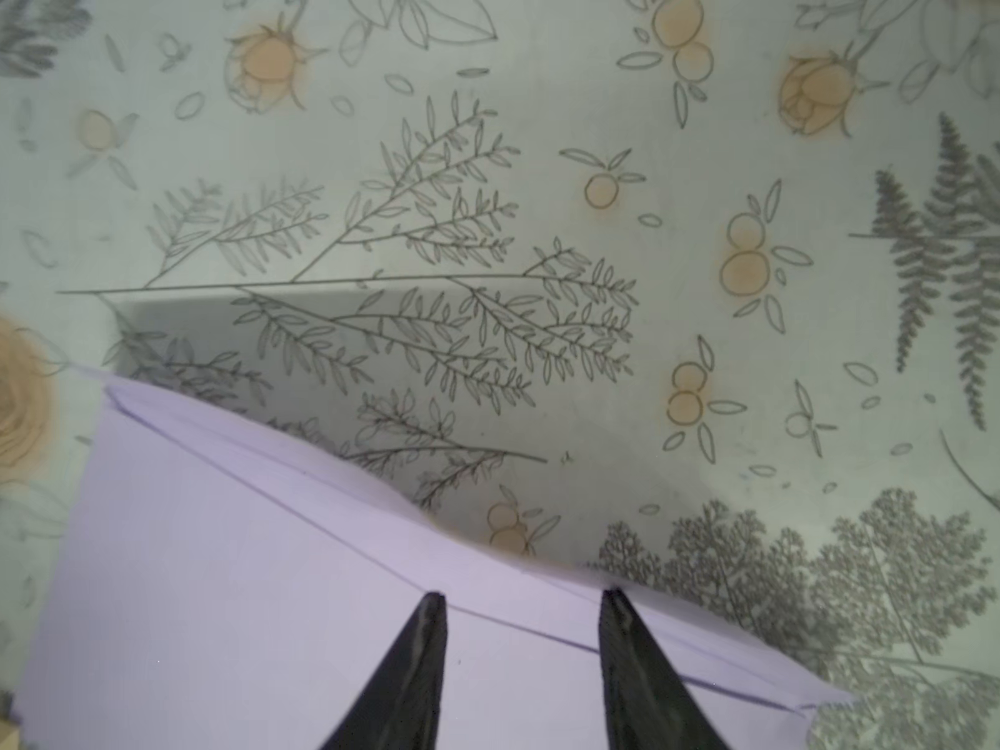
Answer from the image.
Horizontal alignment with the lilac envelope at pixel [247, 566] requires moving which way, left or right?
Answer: left
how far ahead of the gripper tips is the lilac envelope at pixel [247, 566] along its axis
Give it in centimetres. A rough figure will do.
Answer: 2 cm
